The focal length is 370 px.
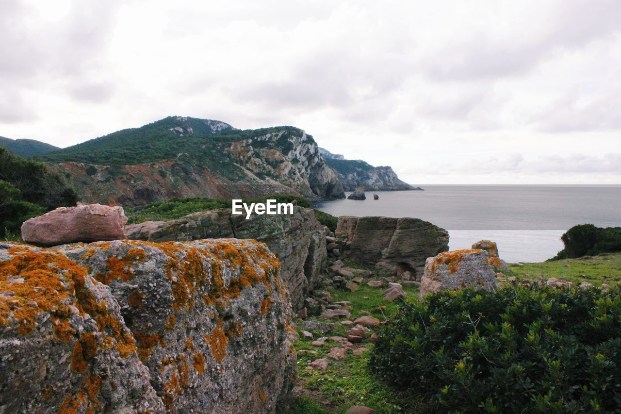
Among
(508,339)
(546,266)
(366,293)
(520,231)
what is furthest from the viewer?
(520,231)

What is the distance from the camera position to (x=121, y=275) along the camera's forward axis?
357 cm

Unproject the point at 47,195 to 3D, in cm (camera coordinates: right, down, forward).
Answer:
(-1726, -77, 2427)

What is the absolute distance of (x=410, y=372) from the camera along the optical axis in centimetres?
589

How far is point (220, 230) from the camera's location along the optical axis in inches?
496

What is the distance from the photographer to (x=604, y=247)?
29750 mm

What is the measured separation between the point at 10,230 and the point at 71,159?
47619 mm

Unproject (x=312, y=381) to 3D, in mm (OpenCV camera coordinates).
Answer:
(32, 3261, 6895)

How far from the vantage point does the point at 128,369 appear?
3.02 meters

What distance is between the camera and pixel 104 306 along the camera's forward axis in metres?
2.98

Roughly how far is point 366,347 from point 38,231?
7343 millimetres

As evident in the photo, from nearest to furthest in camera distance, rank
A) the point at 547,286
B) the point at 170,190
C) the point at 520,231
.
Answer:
the point at 547,286, the point at 520,231, the point at 170,190

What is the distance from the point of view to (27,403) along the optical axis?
2.29m

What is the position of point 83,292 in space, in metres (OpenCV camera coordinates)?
(-1.76, 0.66, 2.86)

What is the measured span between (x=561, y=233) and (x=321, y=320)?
167 ft

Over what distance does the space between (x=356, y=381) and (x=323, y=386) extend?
62 cm

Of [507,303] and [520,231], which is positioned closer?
[507,303]

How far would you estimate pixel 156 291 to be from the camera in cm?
366

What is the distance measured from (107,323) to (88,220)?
14.1ft

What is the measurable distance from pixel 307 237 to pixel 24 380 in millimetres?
15279

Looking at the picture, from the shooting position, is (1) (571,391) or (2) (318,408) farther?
(2) (318,408)

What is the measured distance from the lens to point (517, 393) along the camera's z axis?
4520 mm

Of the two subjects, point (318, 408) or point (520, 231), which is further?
point (520, 231)
